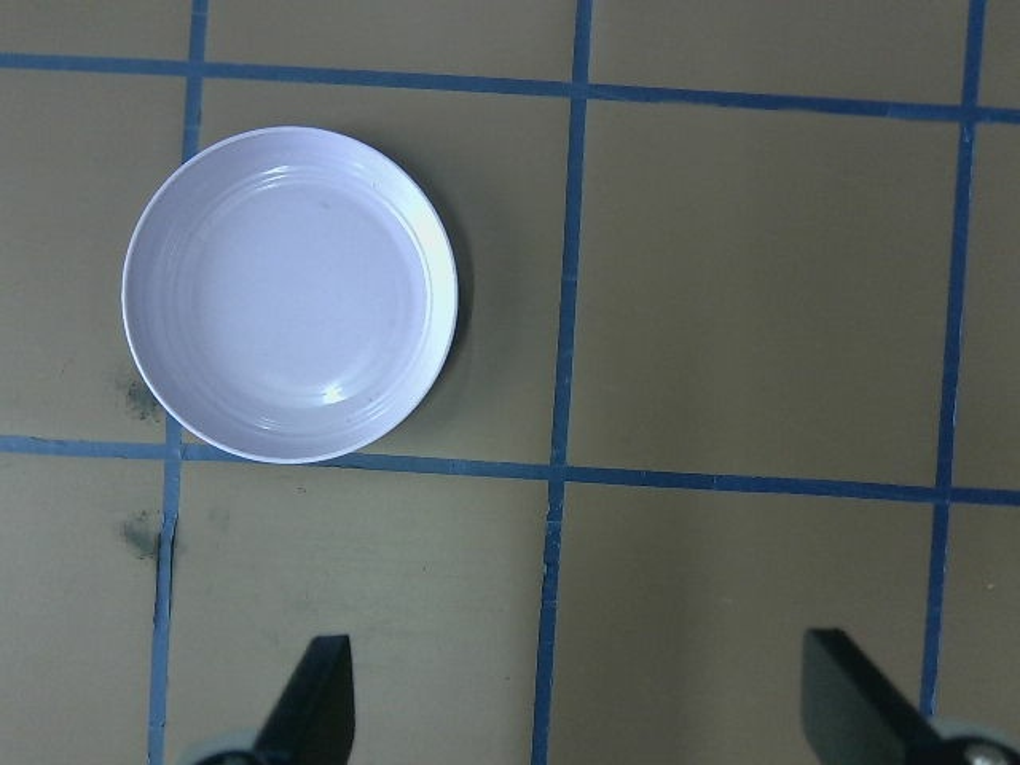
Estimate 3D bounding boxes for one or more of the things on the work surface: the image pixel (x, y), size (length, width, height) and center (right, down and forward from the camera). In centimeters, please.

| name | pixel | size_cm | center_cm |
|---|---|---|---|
| white plate | [290, 294] | [19.2, 19.1, 2.2] | [-13.0, -5.2, 44.8] |

